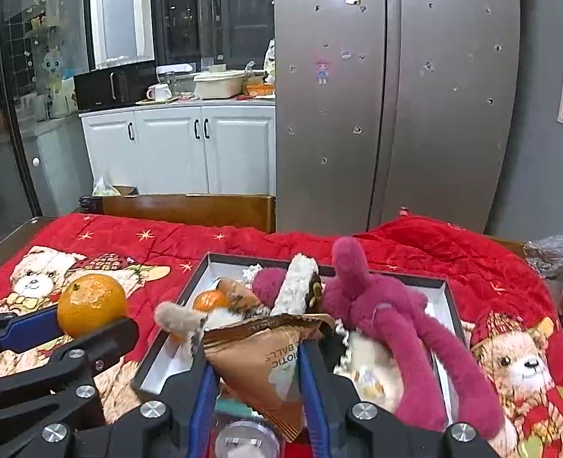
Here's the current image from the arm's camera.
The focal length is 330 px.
[request] What's the camera depth reading for the spot at pixel (102, 384)?
[reply] 283 millimetres
[request] Estimate how far the spot at pixel (226, 171) lies from the spot at pixel (70, 78) in the physical scene.
[reply] 1317 millimetres
[request] What is the distance between the camera and the spot at pixel (367, 140)?
[reply] 1175 millimetres
[request] Camera distance of the spot at pixel (226, 171)?
[reply] 1817 millimetres
[request] Is it more than 4000 millimetres from the camera to the spot at pixel (70, 78)?
[reply] Nope
[request] Taking depth into account, what's the distance between the spot at pixel (102, 384) and the spot at pixel (367, 140)?
[reply] 1138 millimetres
